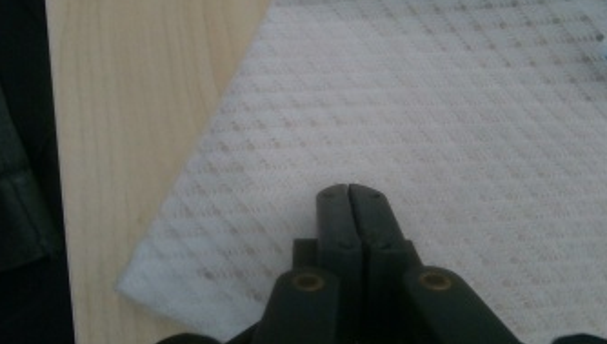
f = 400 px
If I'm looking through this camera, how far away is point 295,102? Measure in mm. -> 129 mm
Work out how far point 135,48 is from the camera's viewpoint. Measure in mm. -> 132 mm
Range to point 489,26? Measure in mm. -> 135 mm
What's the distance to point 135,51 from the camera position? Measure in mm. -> 131 mm
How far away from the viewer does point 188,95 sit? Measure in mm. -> 128 mm
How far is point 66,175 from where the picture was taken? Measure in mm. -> 123 mm
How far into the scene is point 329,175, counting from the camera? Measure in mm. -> 118 mm
